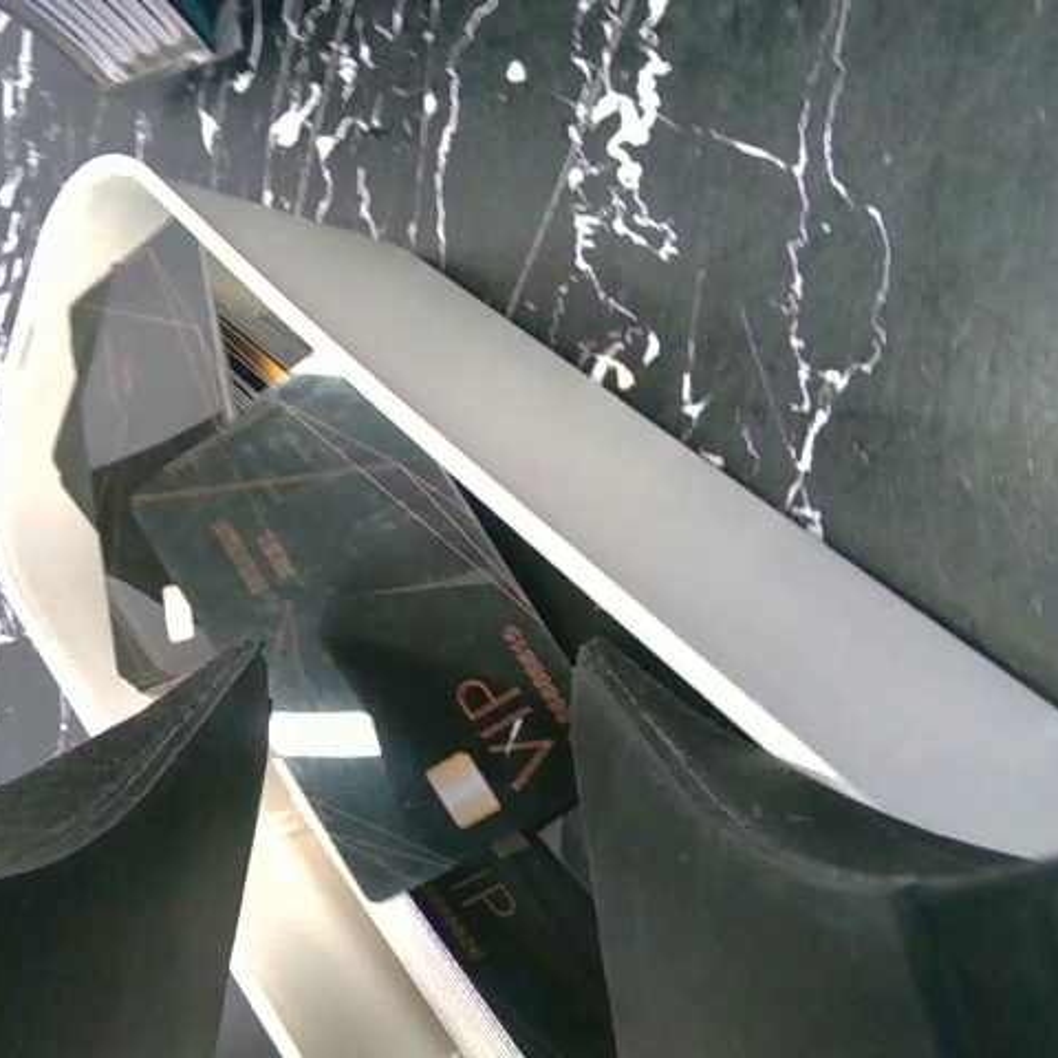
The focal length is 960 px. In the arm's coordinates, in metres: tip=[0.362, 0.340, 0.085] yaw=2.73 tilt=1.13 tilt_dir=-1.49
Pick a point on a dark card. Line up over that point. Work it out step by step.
Dark card: at (327, 552)
Spot straight below the gripper: (417, 660)
Error right in the picture ≈ -0.007 m
Error up in the picture ≈ 0.016 m
Picture right, in the arm's axes = (cos(yaw), sin(yaw)) = (cos(2.73), sin(2.73)) = (-0.916, 0.400)
Picture up, in the arm's axes = (-sin(yaw), cos(yaw)) = (-0.400, -0.916)
Move = error right × picture right + error up × picture up = -0.007 × (-0.916, 0.400) + 0.016 × (-0.400, -0.916) = (0.000, -0.017) m
Target = tip + move = (0.362, 0.340) + (0.000, -0.017) = (0.362, 0.323) m
Length of the move = √(0.000² + (-0.017)²) = 0.017 m
Lined up before the move (within 0.02 m)? 0.017 < 0.02, so yes
